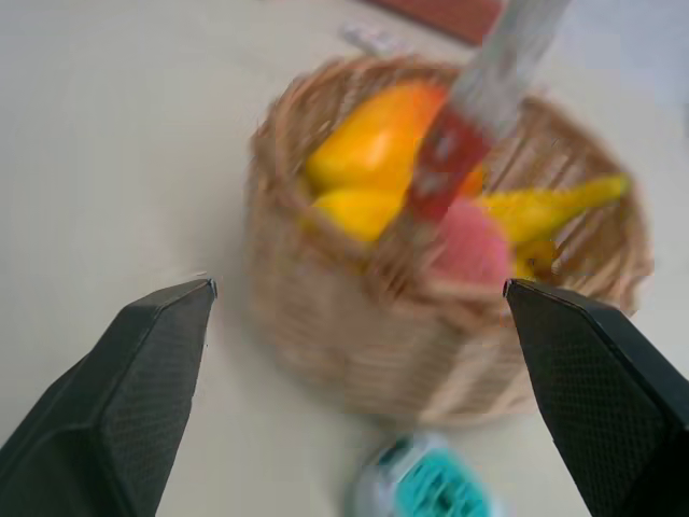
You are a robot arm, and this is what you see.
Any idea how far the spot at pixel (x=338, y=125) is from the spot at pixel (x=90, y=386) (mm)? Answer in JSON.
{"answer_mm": 217}

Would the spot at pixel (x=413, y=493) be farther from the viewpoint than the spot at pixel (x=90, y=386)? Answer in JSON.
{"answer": true}

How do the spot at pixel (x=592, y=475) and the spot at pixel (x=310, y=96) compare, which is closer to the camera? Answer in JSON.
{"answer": "spot at pixel (x=592, y=475)"}

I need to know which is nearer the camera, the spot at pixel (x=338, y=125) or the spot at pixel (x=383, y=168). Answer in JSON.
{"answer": "spot at pixel (x=383, y=168)"}

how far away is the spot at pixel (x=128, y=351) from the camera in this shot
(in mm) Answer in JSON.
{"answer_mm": 63}

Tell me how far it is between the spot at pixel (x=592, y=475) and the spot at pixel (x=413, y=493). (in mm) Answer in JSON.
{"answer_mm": 111}

